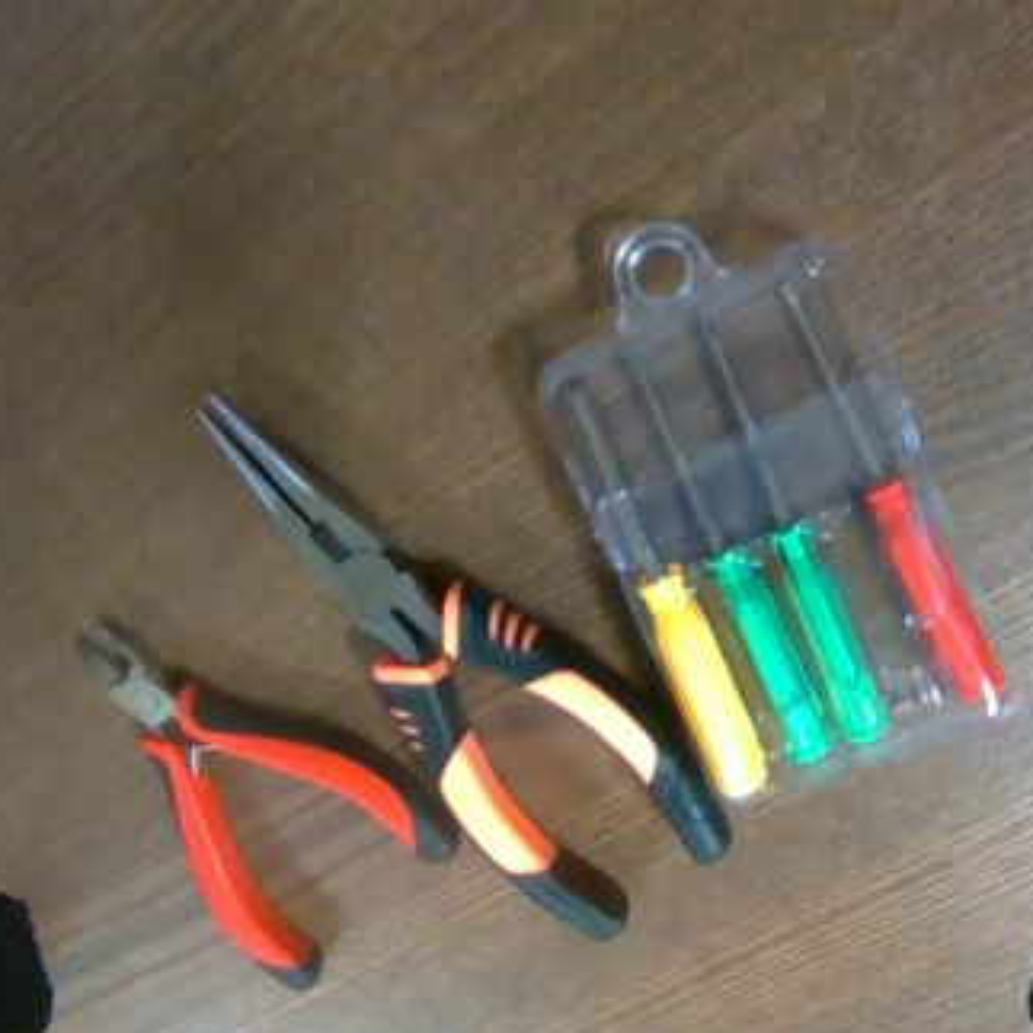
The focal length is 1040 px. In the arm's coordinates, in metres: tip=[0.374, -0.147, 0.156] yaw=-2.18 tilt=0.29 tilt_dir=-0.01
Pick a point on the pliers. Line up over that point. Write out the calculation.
Pliers: pixel (455, 625)
Going straight down, the gripper lands at: (644, 605)
Gap right in the picture: about -0.045 m
Gap up in the picture: about -0.007 m
Picture right, in the arm's axes = (cos(yaw), sin(yaw)) = (cos(-2.18), sin(-2.18)) = (-0.572, -0.820)
Picture up, in the arm's axes = (-sin(yaw), cos(yaw)) = (0.820, -0.572)
Move = gap right * picture right + gap up * picture up = -0.045 * (-0.572, -0.820) + (-0.007) * (0.820, -0.572) = (0.020, 0.041) m
Target = tip + move = (0.374, -0.147) + (0.020, 0.041) = (0.394, -0.106) m
Length of the move = sqrt(0.020^2 + 0.041^2) = 0.046 m
Lined up before moving (within 0.02 m)? 0.046 >= 0.02, so no
